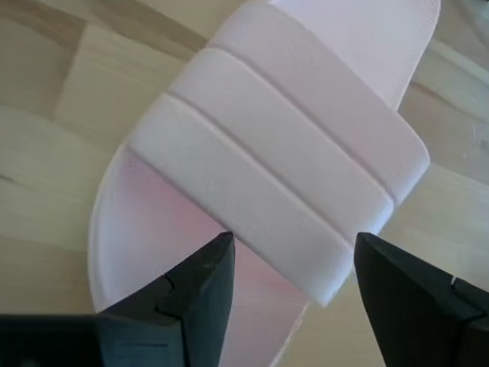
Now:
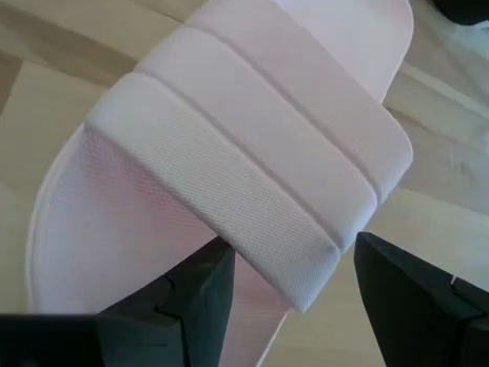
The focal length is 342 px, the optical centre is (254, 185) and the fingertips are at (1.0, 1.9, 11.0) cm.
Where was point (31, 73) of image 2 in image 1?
[94, 34]
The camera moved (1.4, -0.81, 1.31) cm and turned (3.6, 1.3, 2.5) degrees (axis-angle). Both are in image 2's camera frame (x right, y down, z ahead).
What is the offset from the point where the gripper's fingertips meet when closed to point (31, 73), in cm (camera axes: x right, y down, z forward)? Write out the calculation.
Match in image 1: (94, 34)
Lens distortion: small
Corrected for the turn = (94, 34) rotated by (-3.6, -1.3, -2.5) degrees = (83, 65)
Parallax in x = 83 - 31 = 52 px
Pixels from centre = 83 - 254 = -171 px
Depth = (focal length · move right - pixels from centre · move ahead) / parallax = (342 · 1.4 - (-171) · 1.31) / 52 = (478.8 - (-224.01)) / 52 = 702.81 / 52 = 13.5 cm
Right of the camera ≈ -9.0 cm
Down from the camera ≈ -4.5 cm
Offset = (right, down, depth) - fingertips = (-9.0, -4.5, 13.5) - (1.0, 1.9, 11.0) = (-10.0, -6.4, 2.5) cm
Would closing now pinch that exact spot? no
